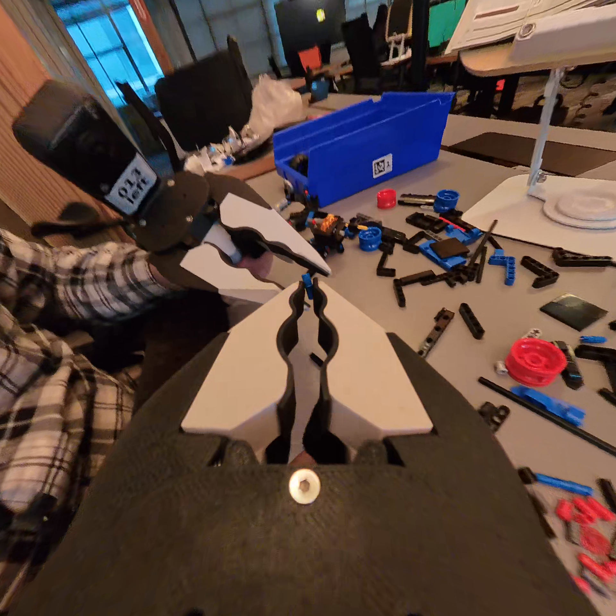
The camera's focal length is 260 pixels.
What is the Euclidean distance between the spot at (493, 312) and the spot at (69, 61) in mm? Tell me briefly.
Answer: Looks like 6156 millimeters.
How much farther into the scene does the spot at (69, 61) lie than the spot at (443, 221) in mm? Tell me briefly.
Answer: Roughly 3379 millimeters.
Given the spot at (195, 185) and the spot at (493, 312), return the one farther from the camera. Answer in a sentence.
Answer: The spot at (493, 312) is the farther one.
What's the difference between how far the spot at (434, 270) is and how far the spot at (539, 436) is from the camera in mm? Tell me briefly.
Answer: 131 millimeters.
